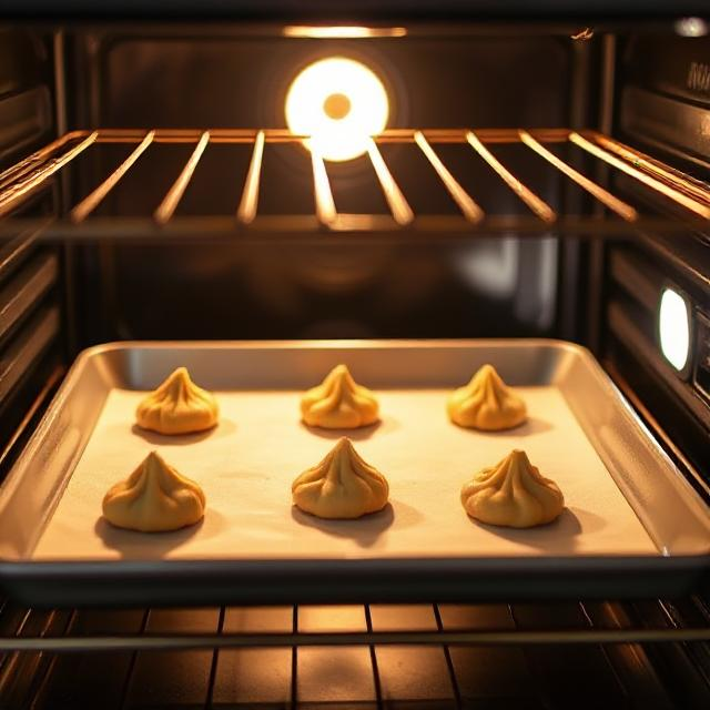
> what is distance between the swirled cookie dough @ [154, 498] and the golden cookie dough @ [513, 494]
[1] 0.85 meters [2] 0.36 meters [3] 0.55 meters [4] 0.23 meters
[4] 0.23 meters
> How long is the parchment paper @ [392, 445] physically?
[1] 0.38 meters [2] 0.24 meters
[1] 0.38 meters
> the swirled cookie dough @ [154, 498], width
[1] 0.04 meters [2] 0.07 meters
[2] 0.07 meters
